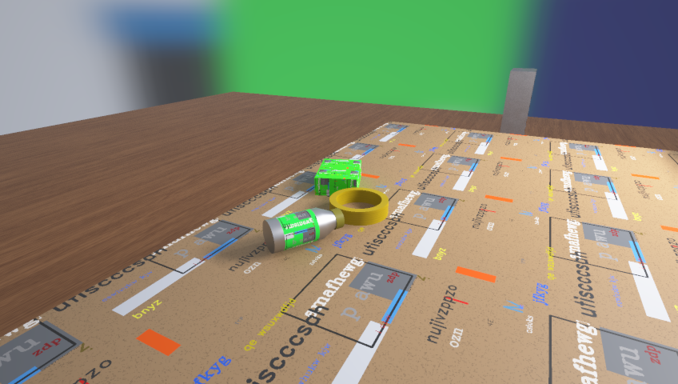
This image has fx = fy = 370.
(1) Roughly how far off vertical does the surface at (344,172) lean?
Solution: 90 degrees
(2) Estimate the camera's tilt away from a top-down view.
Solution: 67 degrees
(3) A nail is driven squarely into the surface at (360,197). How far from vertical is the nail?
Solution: 90 degrees
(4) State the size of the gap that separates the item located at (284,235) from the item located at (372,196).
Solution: 1.8 cm
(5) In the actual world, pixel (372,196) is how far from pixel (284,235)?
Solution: 20.9 cm
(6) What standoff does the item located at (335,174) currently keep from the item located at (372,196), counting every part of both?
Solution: 1.0 cm
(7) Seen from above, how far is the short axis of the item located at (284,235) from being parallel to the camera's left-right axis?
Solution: 60 degrees
